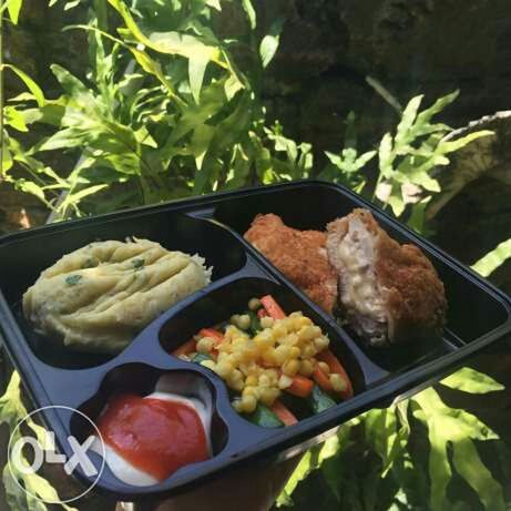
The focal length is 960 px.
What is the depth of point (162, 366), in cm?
42.6
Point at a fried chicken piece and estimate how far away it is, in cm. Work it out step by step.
Pixel: (384, 282)
Edges: (336, 220), (425, 335)
Size in pixels = √((425 - 336)² + (335 - 220)²) = 145 px
Physical size ≈ 7.4 cm
Depth = focal length · physical size / size in pixels = 960 · 7.4 / 145 = 49.0 cm
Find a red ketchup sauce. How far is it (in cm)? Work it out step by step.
Pixel: (154, 433)
Edges: (100, 417), (207, 450)
Size in pixels = √((207 - 100)² + (450 - 417)²) = 112 px
Physical size ≈ 4.7 cm
Depth = focal length · physical size / size in pixels = 960 · 4.7 / 112 = 40.3 cm
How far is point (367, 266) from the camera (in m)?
0.491
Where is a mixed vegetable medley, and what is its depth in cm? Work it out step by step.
Pixel: (271, 364)
Edges: (195, 335), (350, 395)
Size in pixels = √((350 - 195)² + (395 - 335)²) = 166 px
Physical size ≈ 7.6 cm
Depth = focal length · physical size / size in pixels = 960 · 7.6 / 166 = 44.0 cm
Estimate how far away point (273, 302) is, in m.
0.478
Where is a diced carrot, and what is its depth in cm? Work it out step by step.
Pixel: (337, 370)
Edges: (324, 350), (353, 396)
Size in pixels = √((353 - 324)² + (396 - 350)²) = 54 px
Physical size ≈ 2.5 cm
Depth = focal length · physical size / size in pixels = 960 · 2.5 / 54 = 44.4 cm
